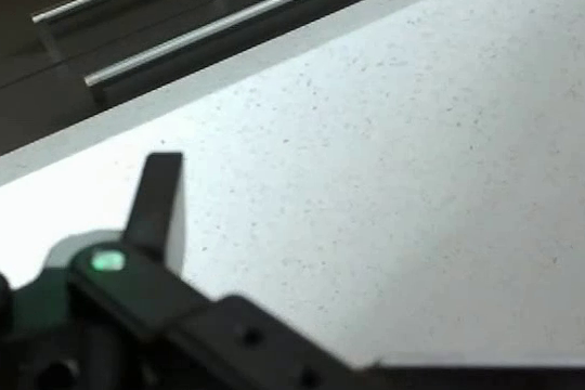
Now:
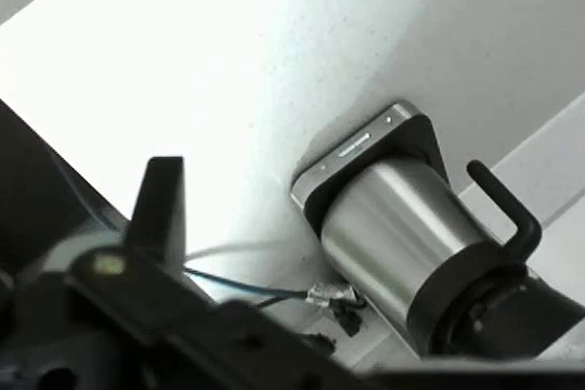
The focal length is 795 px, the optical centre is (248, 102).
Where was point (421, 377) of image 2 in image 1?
on the gripper
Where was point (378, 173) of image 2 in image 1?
out of view
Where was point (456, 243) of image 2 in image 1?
out of view
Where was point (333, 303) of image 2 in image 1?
out of view
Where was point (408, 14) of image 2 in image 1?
hidden
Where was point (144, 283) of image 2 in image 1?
on the gripper
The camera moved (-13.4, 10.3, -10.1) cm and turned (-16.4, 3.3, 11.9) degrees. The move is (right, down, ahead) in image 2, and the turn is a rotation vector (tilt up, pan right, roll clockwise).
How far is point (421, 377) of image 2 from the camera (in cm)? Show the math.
In image 1: it moves with the camera, so can't triangulate
Estimated depth ~ 9.4 cm
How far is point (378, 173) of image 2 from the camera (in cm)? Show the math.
In image 1: out of view, so can't triangulate
Estimated depth ~ 85.4 cm
